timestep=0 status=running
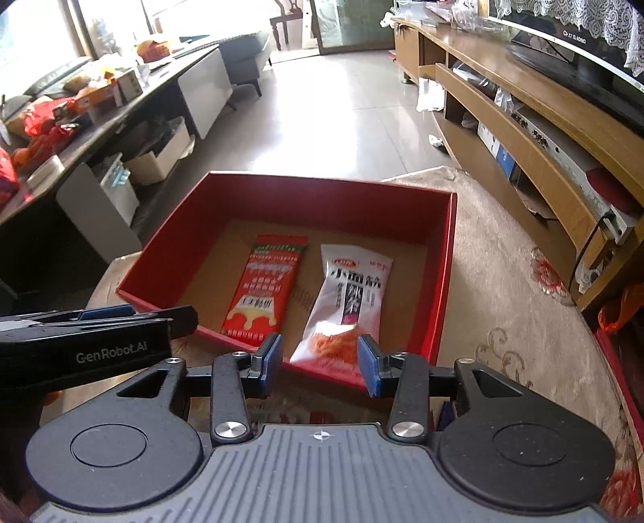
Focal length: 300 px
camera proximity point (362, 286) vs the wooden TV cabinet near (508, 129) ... Point (362, 286).
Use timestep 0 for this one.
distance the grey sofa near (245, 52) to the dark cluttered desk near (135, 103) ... 94 centimetres.
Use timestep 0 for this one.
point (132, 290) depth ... 27 centimetres.
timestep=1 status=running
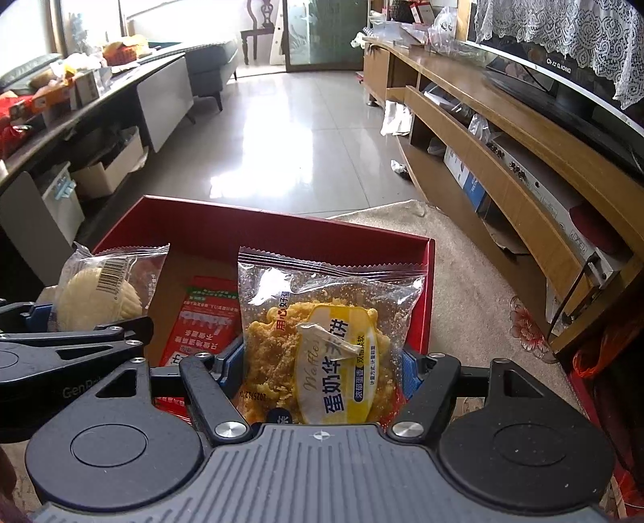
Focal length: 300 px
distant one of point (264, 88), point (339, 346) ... Point (264, 88).
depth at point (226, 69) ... 133 centimetres.
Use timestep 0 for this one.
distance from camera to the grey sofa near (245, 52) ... 121 centimetres.
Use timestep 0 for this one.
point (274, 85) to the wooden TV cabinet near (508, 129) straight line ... 160 centimetres.
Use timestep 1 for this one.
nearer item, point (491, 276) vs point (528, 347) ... Point (528, 347).
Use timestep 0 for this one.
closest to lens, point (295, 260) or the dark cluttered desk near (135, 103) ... Point (295, 260).
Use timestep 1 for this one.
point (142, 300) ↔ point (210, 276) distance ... 13 centimetres.
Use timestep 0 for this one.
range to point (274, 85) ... 156 centimetres.
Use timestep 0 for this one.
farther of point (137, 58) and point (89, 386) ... Point (137, 58).
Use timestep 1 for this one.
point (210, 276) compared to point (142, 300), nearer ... Point (142, 300).
